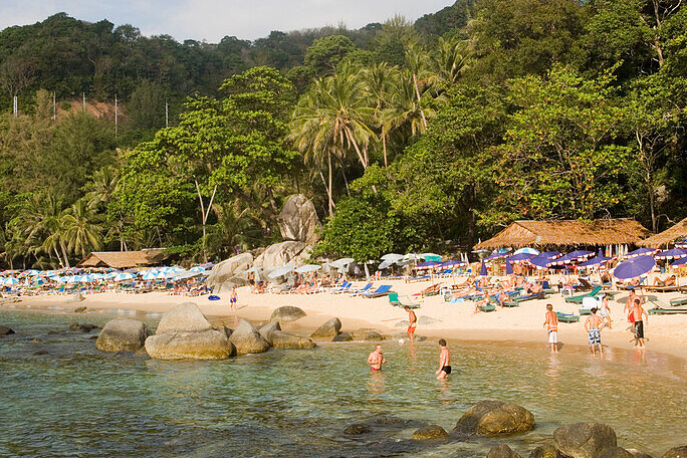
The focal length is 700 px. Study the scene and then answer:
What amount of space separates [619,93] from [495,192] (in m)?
8.93

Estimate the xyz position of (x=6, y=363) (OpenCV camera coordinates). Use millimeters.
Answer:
(-10748, 4262, 22297)

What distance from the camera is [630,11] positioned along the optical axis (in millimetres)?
38031

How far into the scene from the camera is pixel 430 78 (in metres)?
48.9

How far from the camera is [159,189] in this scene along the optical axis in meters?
50.0

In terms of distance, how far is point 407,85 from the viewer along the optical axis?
48.2 metres

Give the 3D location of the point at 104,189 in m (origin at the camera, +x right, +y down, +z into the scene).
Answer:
(-20.39, -3.41, 59.40)

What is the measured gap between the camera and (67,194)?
61.7m

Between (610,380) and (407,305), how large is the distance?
45.4 ft

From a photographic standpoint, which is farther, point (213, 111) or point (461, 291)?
point (213, 111)

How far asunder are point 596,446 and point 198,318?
15.6 metres

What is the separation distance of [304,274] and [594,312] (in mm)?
22383

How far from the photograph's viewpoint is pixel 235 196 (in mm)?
52789

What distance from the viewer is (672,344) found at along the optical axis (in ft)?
63.3

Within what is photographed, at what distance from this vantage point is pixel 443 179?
127ft

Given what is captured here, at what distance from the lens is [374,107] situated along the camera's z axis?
1957 inches

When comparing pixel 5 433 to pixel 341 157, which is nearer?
pixel 5 433

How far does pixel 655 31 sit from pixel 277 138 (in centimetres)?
2602

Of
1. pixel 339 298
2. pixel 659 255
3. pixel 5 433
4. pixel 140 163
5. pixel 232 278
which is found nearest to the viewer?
pixel 5 433

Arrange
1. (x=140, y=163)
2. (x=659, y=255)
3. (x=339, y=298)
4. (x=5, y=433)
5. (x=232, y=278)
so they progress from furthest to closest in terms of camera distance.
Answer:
(x=140, y=163) → (x=232, y=278) → (x=339, y=298) → (x=659, y=255) → (x=5, y=433)

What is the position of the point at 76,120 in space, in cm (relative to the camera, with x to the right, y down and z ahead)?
(-2732, -1118, 7084)

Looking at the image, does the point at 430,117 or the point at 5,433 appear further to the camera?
the point at 430,117

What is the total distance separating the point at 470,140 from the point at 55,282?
30903 millimetres
